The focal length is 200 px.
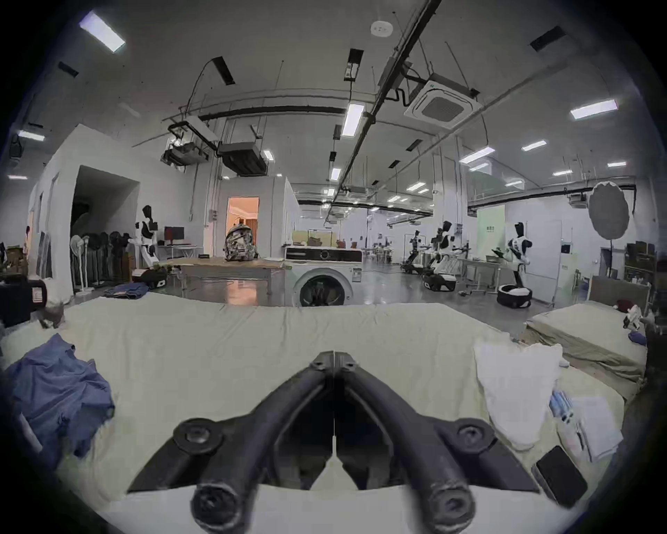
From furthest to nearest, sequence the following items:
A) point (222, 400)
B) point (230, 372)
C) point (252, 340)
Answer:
1. point (252, 340)
2. point (230, 372)
3. point (222, 400)

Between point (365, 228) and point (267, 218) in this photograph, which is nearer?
point (267, 218)

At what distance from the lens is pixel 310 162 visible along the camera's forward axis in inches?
302.72

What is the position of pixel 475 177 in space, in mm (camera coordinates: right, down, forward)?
(6051, -3834, 6437)

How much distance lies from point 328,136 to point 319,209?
297.0 cm

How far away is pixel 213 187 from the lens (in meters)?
5.340

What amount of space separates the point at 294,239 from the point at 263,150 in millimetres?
4058

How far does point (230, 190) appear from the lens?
19.026 feet

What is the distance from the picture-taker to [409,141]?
21.071 feet

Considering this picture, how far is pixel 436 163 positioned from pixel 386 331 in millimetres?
7419

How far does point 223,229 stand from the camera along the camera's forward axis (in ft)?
19.390

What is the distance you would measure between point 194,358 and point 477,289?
16.292ft

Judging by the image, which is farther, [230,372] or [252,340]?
[252,340]

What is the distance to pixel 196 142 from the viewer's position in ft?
13.421

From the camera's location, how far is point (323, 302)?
154.9cm

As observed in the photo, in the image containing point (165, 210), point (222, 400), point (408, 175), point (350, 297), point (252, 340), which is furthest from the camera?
point (408, 175)

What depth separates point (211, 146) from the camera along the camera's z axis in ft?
13.967

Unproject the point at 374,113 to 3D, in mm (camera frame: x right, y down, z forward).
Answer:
(849, -3173, 3218)

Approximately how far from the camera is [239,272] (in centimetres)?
122.8

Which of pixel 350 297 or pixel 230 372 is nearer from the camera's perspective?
pixel 230 372

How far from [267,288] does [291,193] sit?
21.599ft

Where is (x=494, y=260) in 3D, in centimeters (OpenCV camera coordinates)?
(368.2, -14.2, 354.3)

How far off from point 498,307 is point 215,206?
26.054 ft
